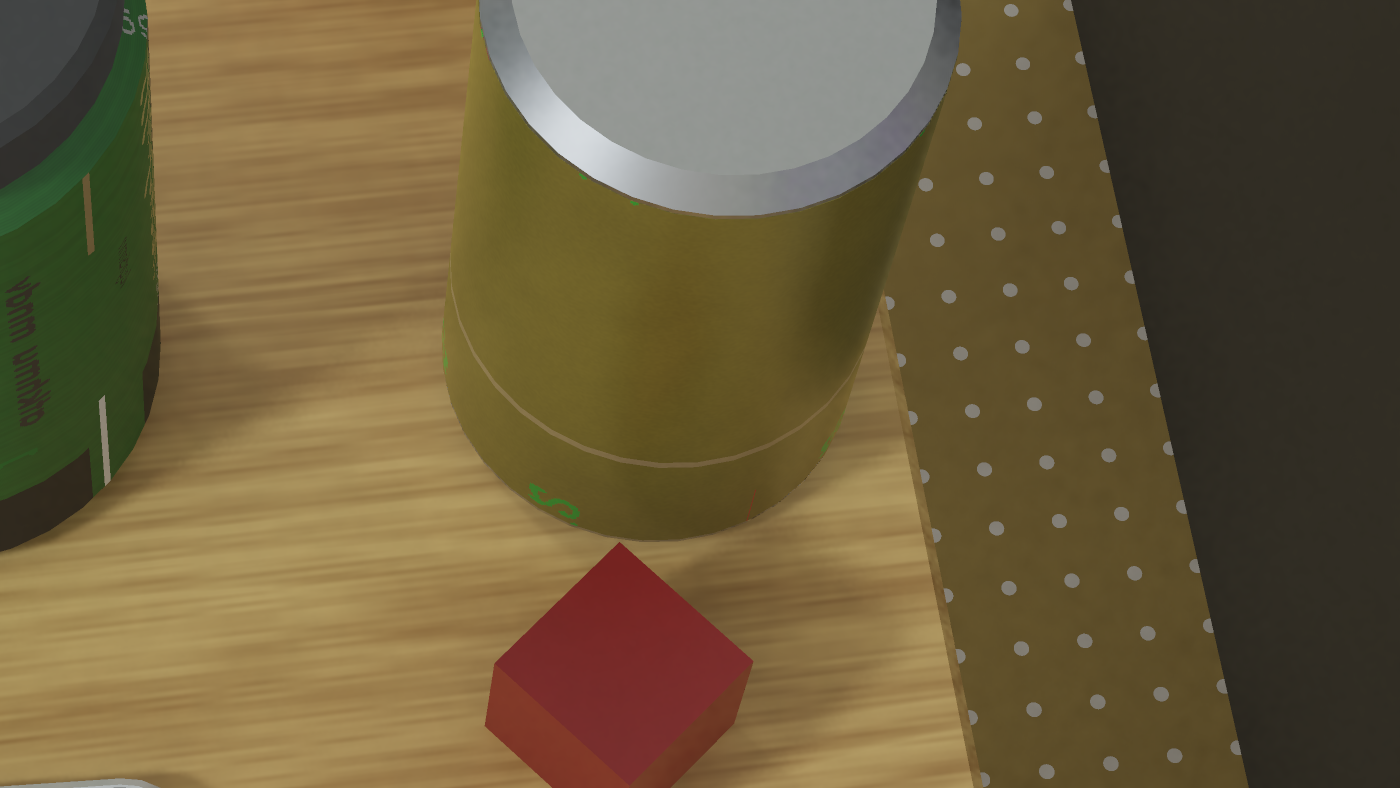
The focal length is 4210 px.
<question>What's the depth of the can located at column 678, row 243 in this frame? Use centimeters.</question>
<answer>56.6 centimeters.</answer>
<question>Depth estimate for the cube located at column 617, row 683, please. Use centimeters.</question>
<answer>62.6 centimeters.</answer>
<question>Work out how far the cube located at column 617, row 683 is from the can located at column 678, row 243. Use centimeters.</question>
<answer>8.8 centimeters.</answer>
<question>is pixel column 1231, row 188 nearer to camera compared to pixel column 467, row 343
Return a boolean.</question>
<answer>False</answer>
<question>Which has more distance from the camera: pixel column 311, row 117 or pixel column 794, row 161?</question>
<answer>Pixel column 311, row 117.</answer>
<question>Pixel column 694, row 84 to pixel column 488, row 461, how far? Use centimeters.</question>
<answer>11.8 centimeters.</answer>
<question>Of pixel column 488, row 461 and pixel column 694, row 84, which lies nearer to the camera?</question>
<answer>Pixel column 694, row 84.</answer>
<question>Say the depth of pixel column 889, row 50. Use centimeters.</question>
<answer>56.6 centimeters.</answer>
